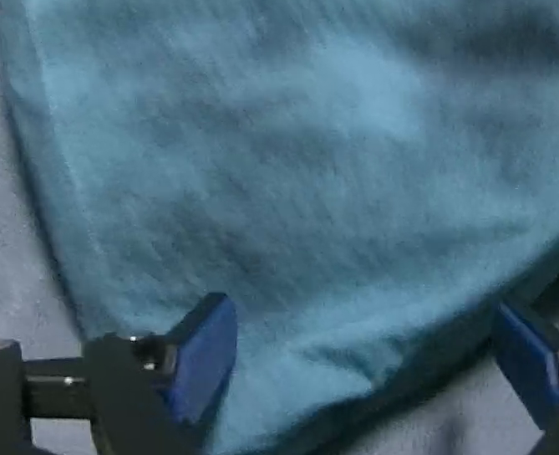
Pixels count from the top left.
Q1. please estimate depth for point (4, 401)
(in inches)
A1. approx. 3.3 in

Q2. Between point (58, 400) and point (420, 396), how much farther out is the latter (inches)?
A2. approx. 4.6 in

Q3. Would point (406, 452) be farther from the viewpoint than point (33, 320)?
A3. no

